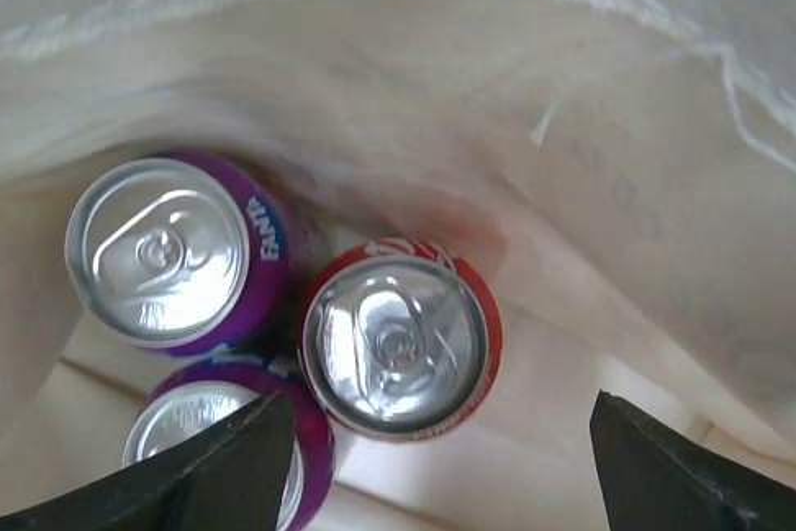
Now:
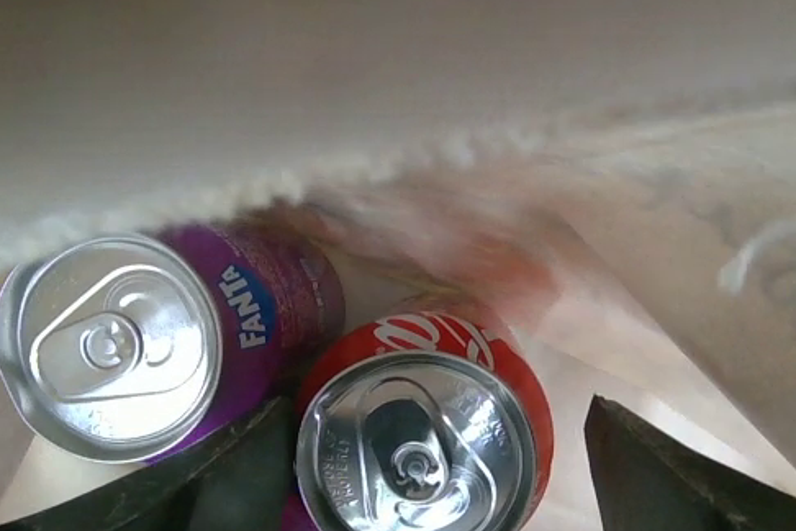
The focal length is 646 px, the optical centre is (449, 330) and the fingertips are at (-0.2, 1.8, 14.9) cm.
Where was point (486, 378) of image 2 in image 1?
[450, 278]
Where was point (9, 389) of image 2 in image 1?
[75, 286]
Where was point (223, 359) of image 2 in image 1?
[248, 266]
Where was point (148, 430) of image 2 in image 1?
[185, 323]
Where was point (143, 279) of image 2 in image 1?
[189, 202]
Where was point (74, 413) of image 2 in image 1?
[127, 306]
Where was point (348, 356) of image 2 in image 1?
[343, 263]
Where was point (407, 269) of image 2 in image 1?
[380, 227]
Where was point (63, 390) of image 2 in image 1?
[118, 287]
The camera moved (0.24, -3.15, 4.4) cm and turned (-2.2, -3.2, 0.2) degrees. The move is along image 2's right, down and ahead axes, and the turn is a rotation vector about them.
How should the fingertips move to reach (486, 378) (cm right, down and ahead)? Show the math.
In image 1: (450, 278)
Lens distortion: small
Corrected for the turn = (450, 278) rotated by (2.2, 3.2, -0.2) degrees = (486, 253)
Shift in y = 253 − 378 = -125 px
Pixels from centre = 253 − 330 = -77 px
Depth = (focal length × move down − pixels from centre × move ahead) / shift = (646 × (-3.15) − (-77) × 4.4) / (-125) = (-2034.9 − (-338.8)) / (-125) = -1696.1 / (-125) = 13.6 cm
Right of the camera = (x − centre x) × depth / focal length = (486 − 449) × 13.6 / 646 = 0.8 cm
Down from the camera = (y − centre y) × depth / focal length = (378 − 330) × 13.6 / 646 = 1.0 cm
Offset = (right, down, depth) − fingertips = (0.8, 1.0, 13.6) − (-0.2, 1.8, 14.9) = (1.0, -0.8, -1.3) cm
Between the fingers? maybe
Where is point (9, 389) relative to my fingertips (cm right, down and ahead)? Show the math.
In image 1: (75, 286)
Lens distortion: small
Corrected for the turn = (75, 286) rotated by (2.2, 3.2, -0.2) degrees = (120, 264)
Shift in y = 264 − 389 = -125 px
Pixels from centre = 264 − 330 = -66 px
Depth = (focal length × move down − pixels from centre × move ahead) / shift = (646 × (-3.15) − (-66) × 4.4) / (-125) = (-2034.9 − (-290.4)) / (-125) = -1744.5 / (-125) = 14.0 cm
Right of the camera = (x − centre x) × depth / focal length = (9 − 449) × 14.0 / 646 = -9.5 cm
Down from the camera = (y − centre y) × depth / focal length = (389 − 330) × 14.0 / 646 = 1.3 cm
Offset = (right, down, depth) − fingertips = (-9.5, 1.3, 14.0) − (-0.2, 1.8, 14.9) = (-9.3, -0.5, -0.9) cm
Between the fingers? no
